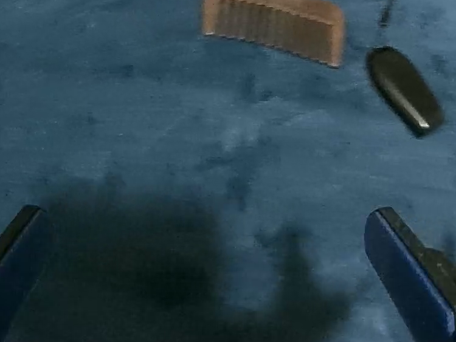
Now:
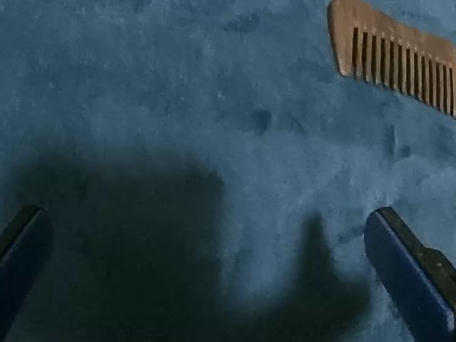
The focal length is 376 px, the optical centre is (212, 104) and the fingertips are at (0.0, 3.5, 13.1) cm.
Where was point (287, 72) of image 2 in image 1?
[154, 36]
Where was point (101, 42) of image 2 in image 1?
[13, 27]
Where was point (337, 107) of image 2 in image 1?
[196, 59]
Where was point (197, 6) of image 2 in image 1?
out of view
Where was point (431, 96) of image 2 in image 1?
[303, 48]
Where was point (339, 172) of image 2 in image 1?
[191, 112]
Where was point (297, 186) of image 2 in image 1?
[152, 123]
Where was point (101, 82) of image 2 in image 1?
[9, 56]
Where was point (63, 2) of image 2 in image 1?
out of view
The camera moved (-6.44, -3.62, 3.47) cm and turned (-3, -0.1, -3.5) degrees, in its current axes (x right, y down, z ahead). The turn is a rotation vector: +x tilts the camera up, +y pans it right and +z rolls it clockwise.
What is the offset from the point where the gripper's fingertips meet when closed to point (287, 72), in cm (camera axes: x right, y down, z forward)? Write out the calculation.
Match in image 1: (154, 36)
Lens distortion: small
With the camera's turn undone = (154, 36) rotated by (3, 0.1, 3.5) degrees = (159, 12)
Shift in x = 159 - 287 = -128 px
Pixels from centre = 159 - 212 = -53 px
Depth = (focal length * move right - pixels from centre * move ahead) / shift = (376 * (-6.44) - (-53) * 3.47) / (-128) = (-2421.44 - (-183.91)) / (-128) = -2237.53 / (-128) = 17.5 cm
Right of the camera = (x - centre x) * depth / focal length = (287 - 212) * 17.5 / 376 = 3.5 cm
Down from the camera = (y - centre y) * depth / focal length = (72 - 104) * 17.5 / 376 = -1.5 cm
Offset = (right, down, depth) - fingertips = (3.5, -1.5, 17.5) - (0.0, 3.5, 13.1) = (3.5, -5.0, 4.4) cm
Between the fingers? no
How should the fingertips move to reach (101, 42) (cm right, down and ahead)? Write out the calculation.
Match in image 1: (13, 27)
Lens distortion: too large to triangulate
Depth: about 16.1 cm
Right of the camera: about -4.9 cm
Down from the camera: about -2.7 cm
Offset = (right, down, depth) - fingertips = (-4.9, -2.7, 16.1) - (0.0, 3.5, 13.1) = (-4.9, -6.2, 3.0) cm
Between the fingers? no
